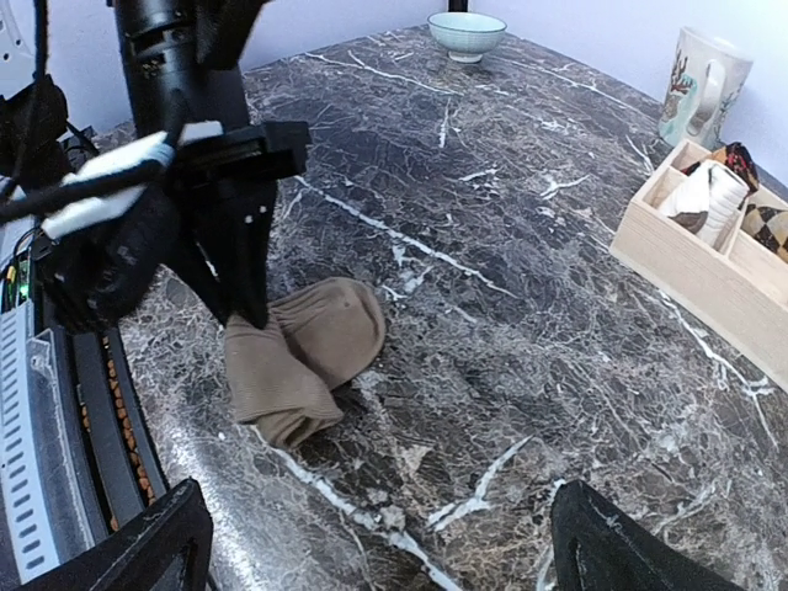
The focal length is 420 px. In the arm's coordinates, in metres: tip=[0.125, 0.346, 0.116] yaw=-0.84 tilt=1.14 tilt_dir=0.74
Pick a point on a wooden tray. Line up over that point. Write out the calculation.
Wooden tray: at (731, 283)
Going straight down, the gripper lands at: (391, 549)
Offset right in the picture: about 0.231 m
Offset up in the picture: about 0.123 m
Picture right, in the arm's axes = (cos(yaw), sin(yaw)) = (cos(-0.84), sin(-0.84)) = (0.667, -0.745)
Picture up, in the arm's axes = (-sin(yaw), cos(yaw)) = (0.745, 0.667)
Move = offset right * picture right + offset up * picture up = 0.231 * (0.667, -0.745) + 0.123 * (0.745, 0.667) = (0.246, -0.090) m
New position = tip + move = (0.125, 0.346) + (0.246, -0.090) = (0.371, 0.256) m
Distance to move = sqrt(0.246^2 + (-0.090)^2) = 0.262 m
Already lined up (within 0.02 m)? 0.262 >= 0.02, so no
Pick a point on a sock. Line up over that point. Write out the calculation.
Sock: at (333, 323)
Going straight down, the gripper lands at: (391, 549)
Offset right in the picture: about -0.032 m
Offset up in the picture: about 0.126 m
Picture right, in the arm's axes = (cos(yaw), sin(yaw)) = (cos(-0.84), sin(-0.84)) = (0.667, -0.745)
Picture up, in the arm's axes = (-sin(yaw), cos(yaw)) = (0.745, 0.667)
Move = offset right * picture right + offset up * picture up = -0.032 * (0.667, -0.745) + 0.126 * (0.745, 0.667) = (0.073, 0.108) m
New position = tip + move = (0.125, 0.346) + (0.073, 0.108) = (0.198, 0.454) m
Distance to move = sqrt(0.073^2 + 0.108^2) = 0.130 m
Already lined up (within 0.02 m)? 0.130 >= 0.02, so no
